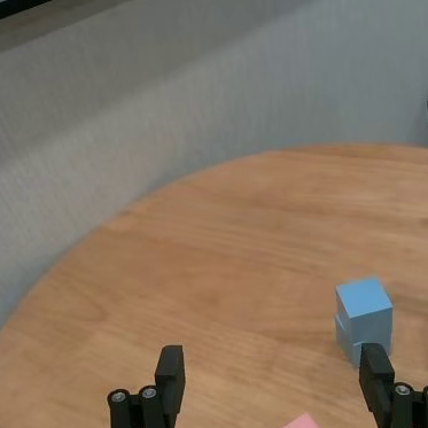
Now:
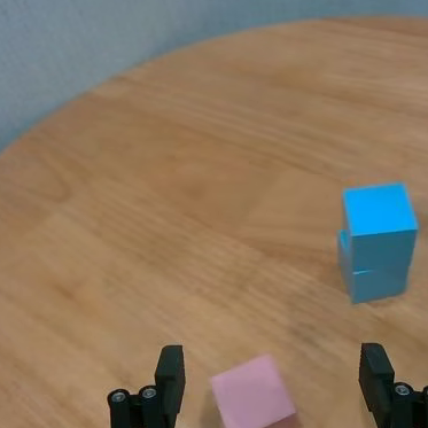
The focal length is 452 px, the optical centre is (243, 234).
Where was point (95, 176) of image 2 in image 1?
[125, 297]
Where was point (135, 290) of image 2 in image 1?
hidden
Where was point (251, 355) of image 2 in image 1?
[288, 420]
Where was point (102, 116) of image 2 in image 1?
[118, 246]
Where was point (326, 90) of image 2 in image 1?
[298, 206]
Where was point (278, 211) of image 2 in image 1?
[282, 306]
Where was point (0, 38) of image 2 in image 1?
[34, 195]
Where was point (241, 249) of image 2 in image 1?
[261, 340]
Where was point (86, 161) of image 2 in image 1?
[114, 285]
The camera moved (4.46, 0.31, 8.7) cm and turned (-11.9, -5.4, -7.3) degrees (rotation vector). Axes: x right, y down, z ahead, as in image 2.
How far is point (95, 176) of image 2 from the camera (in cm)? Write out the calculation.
Same point in image 1: (125, 297)
Lens distortion: small
Corrected for the turn = (125, 297) rotated by (11.9, 5.4, 7.3) degrees = (169, 190)
Disparity in x = 169 − 95 = 74 px
Pixels from centre = 169 − 243 = -74 px
Depth = (focal length × move right − pixels from centre × move ahead) / disparity = (452 × 4.46 − (-74) × 8.7) / 74 = (2015.92 − (-643.8)) / 74 = 2659.72 / 74 = 35.9 cm
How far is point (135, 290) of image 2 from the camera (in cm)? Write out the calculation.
Same point in image 1: hidden, so can't triangulate
Estimated depth ≈ 28.2 cm
